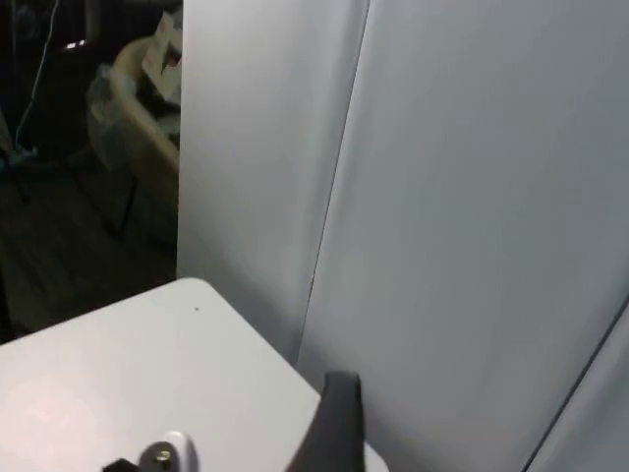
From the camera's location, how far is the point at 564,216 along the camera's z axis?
1.872 ft

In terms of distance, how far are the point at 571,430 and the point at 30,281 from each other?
196.0 cm

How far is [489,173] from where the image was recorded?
0.62m

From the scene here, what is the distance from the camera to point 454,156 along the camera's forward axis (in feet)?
2.12

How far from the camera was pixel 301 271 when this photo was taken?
3.113ft

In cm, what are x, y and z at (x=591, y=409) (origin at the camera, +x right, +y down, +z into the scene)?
(28.2, 15.9, 61.4)

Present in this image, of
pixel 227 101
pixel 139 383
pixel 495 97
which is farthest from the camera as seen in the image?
pixel 227 101

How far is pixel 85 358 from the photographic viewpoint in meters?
0.90

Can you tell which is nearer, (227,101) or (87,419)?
(87,419)

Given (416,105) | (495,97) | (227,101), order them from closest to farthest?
(495,97), (416,105), (227,101)

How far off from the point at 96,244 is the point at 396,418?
70.78 inches

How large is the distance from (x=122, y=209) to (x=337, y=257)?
6.312 ft

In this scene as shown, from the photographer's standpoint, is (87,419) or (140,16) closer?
(87,419)

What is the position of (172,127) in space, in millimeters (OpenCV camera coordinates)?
(-460, -410, 1962)

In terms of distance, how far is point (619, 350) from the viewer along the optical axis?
0.57m

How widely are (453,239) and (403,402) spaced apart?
0.28 m

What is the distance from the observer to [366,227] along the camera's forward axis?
2.608ft

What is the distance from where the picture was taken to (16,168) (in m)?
2.68

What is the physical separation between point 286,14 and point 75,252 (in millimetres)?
1777

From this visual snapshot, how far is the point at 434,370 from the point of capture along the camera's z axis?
77.8 centimetres

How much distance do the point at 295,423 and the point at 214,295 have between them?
0.981ft

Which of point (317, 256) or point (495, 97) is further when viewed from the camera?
point (317, 256)

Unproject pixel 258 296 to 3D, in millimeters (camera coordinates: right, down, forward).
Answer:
(-98, 79, 1077)
